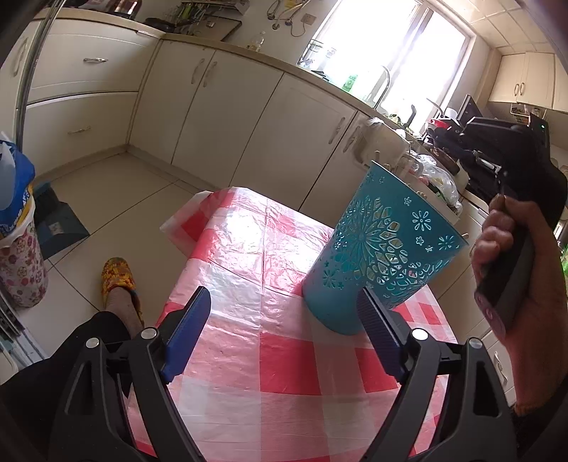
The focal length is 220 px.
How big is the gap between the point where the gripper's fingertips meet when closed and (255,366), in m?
0.074

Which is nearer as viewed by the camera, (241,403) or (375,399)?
(241,403)

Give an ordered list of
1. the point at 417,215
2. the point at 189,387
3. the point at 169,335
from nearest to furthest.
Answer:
1. the point at 169,335
2. the point at 189,387
3. the point at 417,215

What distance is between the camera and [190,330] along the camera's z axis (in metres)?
0.084

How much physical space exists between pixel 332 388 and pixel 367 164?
2.815 feet

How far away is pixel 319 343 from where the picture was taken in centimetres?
19.4

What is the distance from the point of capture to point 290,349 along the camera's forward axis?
0.173 metres

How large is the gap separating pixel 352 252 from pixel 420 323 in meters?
0.259

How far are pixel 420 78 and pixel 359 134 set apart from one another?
1089 mm

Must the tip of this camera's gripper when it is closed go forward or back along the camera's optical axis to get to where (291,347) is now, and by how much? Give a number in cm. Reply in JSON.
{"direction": "forward", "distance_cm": 4.5}

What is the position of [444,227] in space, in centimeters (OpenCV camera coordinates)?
(12.3, -0.2, 13.3)

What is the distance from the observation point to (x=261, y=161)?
1.019 m

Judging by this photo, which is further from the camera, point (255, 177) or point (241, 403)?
point (255, 177)

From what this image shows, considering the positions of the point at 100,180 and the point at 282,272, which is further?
the point at 100,180

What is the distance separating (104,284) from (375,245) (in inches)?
24.02

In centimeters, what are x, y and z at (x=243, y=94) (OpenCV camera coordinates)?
(-18.1, -63.5, 86.5)

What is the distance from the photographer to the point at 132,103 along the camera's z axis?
867 millimetres

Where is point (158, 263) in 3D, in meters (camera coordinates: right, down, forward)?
(-0.430, 0.114, 0.666)

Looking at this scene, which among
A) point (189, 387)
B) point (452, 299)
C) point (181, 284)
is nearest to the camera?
point (189, 387)

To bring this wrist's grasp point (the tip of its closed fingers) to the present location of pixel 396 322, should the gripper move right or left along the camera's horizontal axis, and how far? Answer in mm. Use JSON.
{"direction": "right", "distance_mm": 48}

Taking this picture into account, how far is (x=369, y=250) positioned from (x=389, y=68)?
1734mm

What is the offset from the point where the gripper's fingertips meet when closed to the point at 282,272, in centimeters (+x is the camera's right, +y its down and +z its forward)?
(0.0, 1.4, 12.5)

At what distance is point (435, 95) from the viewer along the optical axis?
116.2 centimetres

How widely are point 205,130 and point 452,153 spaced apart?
54.34 inches

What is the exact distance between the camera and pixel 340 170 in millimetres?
975

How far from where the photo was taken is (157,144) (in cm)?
102.8

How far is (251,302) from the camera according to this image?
0.197 metres
